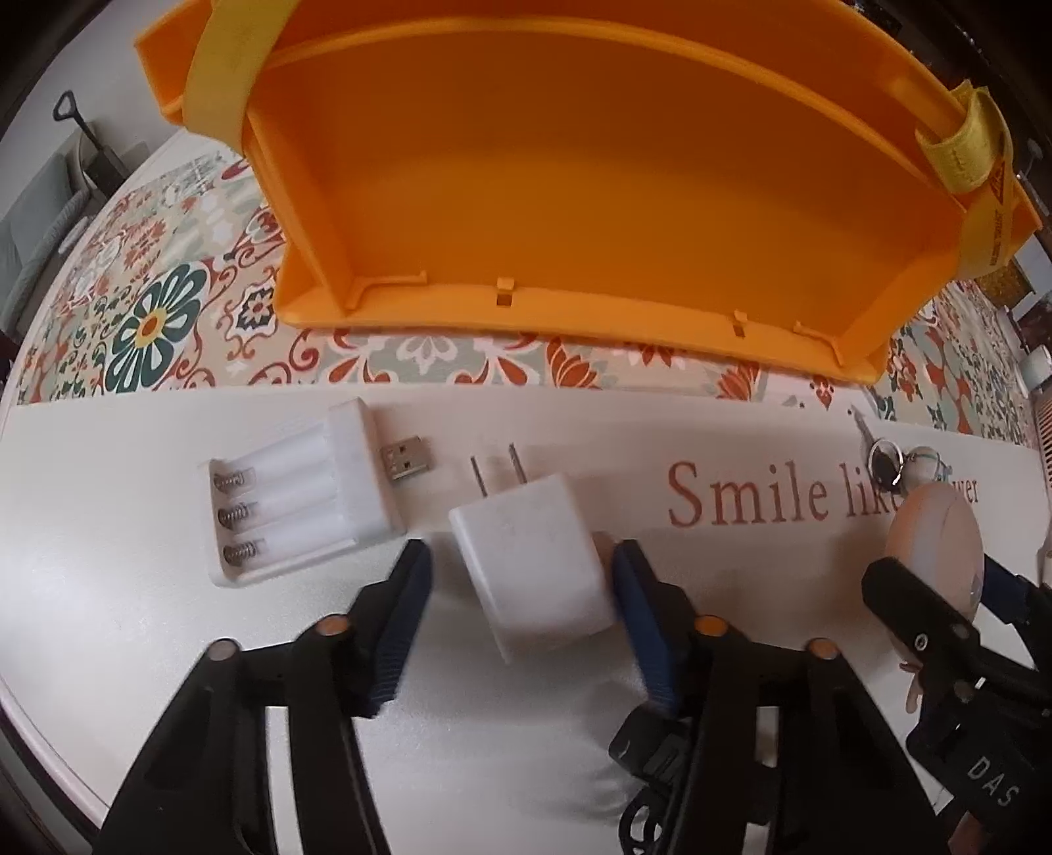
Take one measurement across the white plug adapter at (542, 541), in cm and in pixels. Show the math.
True span: about 3.4 cm
Endpoints: (468, 570), (585, 525)
Apparent span = sqrt((585 - 468)^2 + (570 - 525)^2) = 125 px
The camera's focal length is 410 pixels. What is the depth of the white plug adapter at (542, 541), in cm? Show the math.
Depth = focal length * true span / apparent span = 410 * 3.4 / 125 = 11.2 cm
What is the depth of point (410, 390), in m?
0.15
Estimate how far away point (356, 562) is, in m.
0.12
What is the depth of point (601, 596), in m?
0.10
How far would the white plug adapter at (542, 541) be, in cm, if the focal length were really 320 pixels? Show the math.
Depth = focal length * true span / apparent span = 320 * 3.4 / 125 = 8.7 cm
